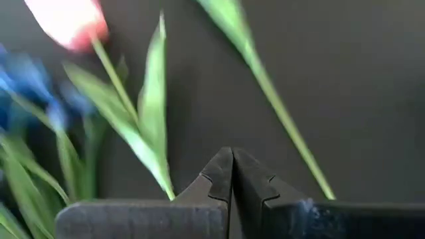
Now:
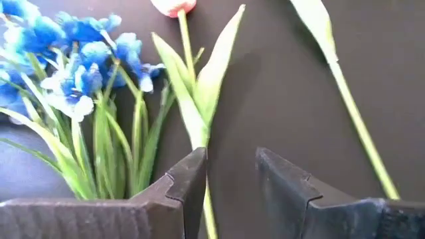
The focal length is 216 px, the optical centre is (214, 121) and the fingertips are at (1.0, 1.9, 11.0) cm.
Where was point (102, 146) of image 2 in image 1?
[25, 193]
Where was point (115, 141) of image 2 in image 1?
[42, 184]
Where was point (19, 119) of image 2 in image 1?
out of view
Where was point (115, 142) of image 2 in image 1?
[41, 186]
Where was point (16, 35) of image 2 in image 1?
out of view
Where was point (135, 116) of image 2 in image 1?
[61, 153]
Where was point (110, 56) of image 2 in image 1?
[8, 95]
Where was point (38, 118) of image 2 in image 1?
out of view
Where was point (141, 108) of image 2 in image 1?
[65, 143]
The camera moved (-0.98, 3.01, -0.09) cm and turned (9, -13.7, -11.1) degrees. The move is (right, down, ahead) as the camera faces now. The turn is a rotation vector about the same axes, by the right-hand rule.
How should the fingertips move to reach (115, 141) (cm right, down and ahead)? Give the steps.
Match in image 1: (42, 184)
Lens distortion: small
Corrected for the turn = (42, 184) rotated by (-9, 13.7, 11.1) degrees = (98, 183)
Disparity in y = 183 - 141 = 42 px
Pixels from centre = 183 - 121 = 62 px
Depth = (focal length * move down - pixels from centre * move ahead) / disparity = (216 * 3.01 - 62 * (-0.09)) / 42 = (650.16 - (-5.58)) / 42 = 655.74 / 42 = 15.6 cm
Right of the camera = (x - centre x) * depth / focal length = (115 - 214) * 15.6 / 216 = -7.1 cm
Down from the camera = (y - centre y) * depth / focal length = (141 - 121) * 15.6 / 216 = 1.4 cm
From the fingertips = (right, down, depth) - fingertips = (-7.1, 1.4, 15.6) - (1.0, 1.9, 11.0) = (-8.1, -0.5, 4.6) cm
Would closing now pinch that exact spot? no
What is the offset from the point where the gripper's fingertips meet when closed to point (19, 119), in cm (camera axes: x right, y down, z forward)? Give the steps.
Match in image 1: out of view, so can't triangulate
Estimated depth: about 14.8 cm
Right of the camera: about -13.5 cm
Down from the camera: about -0.2 cm
From the fingertips = (right, down, depth) - fingertips = (-13.5, -0.2, 14.8) - (1.0, 1.9, 11.0) = (-14.5, -2.1, 3.8) cm
Would closing now pinch that exact spot? no
